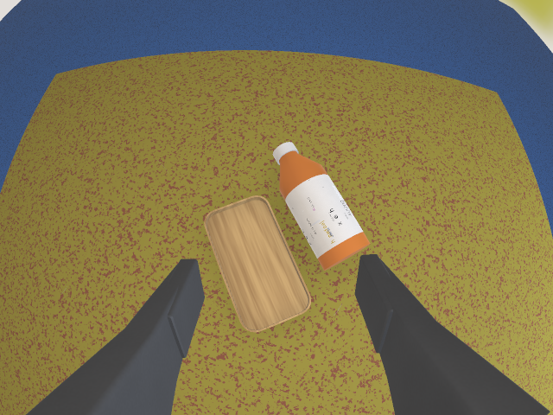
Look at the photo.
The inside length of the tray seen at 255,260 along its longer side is 148mm.
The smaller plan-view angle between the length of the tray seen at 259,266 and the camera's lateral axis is 67°.
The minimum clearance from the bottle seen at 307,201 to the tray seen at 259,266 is 19mm.
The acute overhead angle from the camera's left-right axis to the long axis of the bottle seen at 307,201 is 63°.
